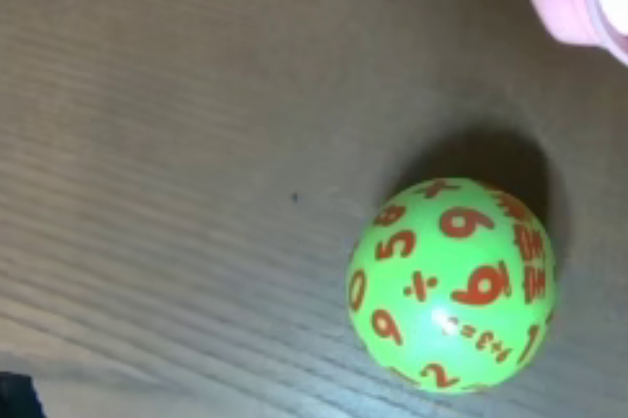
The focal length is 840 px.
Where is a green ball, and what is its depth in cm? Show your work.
Pixel: (453, 279)
Edge pixels: (407, 380), (501, 191)
Size in the image = √((501 - 407)² + (380 - 191)²) = 211 px
True size ≈ 6.2 cm
Distance = focal length × true size / size in the image = 840 × 6.2 / 211 = 24.7 cm
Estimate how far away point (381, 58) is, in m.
0.309
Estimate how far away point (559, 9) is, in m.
0.267
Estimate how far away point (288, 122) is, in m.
0.310
